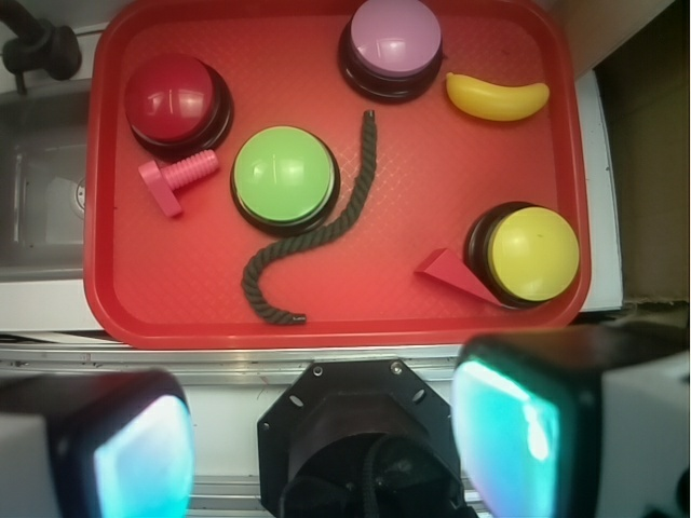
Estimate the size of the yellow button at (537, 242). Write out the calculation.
Actual size ≈ 7.1 cm
Opposite edges: (519, 297), (549, 209)
Size in the image = √((549 − 519)² + (297 − 209)²) = 93 px
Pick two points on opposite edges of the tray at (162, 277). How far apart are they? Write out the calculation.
Actual size ≈ 41.2 cm
Opposite edges: (87, 174), (583, 174)
Size in the image = 583 − 87 = 496 px
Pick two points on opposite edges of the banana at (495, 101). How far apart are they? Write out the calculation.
Actual size ≈ 2.7 cm
Opposite edges: (493, 120), (497, 86)
Size in the image = √((497 − 493)² + (120 − 86)²) = 34 px
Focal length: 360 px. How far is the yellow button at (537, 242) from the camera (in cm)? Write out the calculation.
Distance from the camera = focal length × actual size / size in the image = 360 × 7.1 / 93 = 27.5 cm
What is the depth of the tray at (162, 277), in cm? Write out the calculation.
Distance from the camera = focal length × actual size / size in the image = 360 × 41.2 / 496 = 29.9 cm
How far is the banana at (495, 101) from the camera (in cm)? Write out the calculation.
Distance from the camera = focal length × actual size / size in the image = 360 × 2.7 / 34 = 28.6 cm
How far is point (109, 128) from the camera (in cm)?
29.3
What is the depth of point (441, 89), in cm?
30.2
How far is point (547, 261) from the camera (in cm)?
25.6
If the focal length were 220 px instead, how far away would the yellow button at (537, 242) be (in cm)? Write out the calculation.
Distance from the camera = focal length × actual size / size in the image = 220 × 7.1 / 93 = 16.8 cm
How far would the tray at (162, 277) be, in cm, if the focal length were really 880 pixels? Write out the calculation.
Distance from the camera = focal length × actual size / size in the image = 880 × 41.2 / 496 = 73.1 cm
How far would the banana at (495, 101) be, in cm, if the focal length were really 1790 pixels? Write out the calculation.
Distance from the camera = focal length × actual size / size in the image = 1790 × 2.7 / 34 = 142.1 cm
